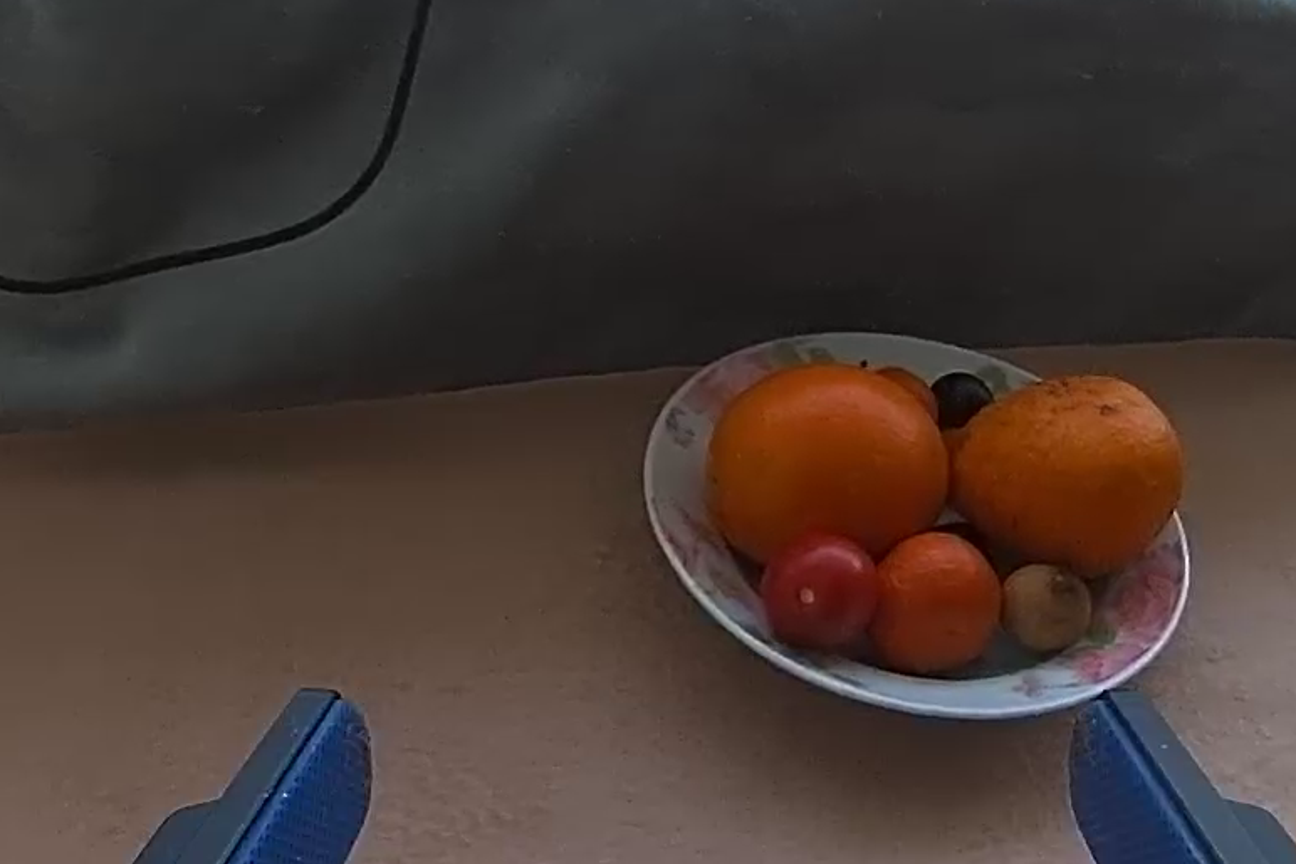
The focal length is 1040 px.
In pixel coordinates, is x of the red tomato seen at (818, 591) minus x of the brown kiwi-like fruit seen at (1045, 604) negative or positive?
=> negative
To drag the flowered plate seen at (1144, 631) toward the middle of the image, which side of it do you hold, right or left?
=> left
Looking at a transparency of this image from the side where it reads correctly, is the brown kiwi-like fruit seen at (1045, 604) to the right or left?
=> right
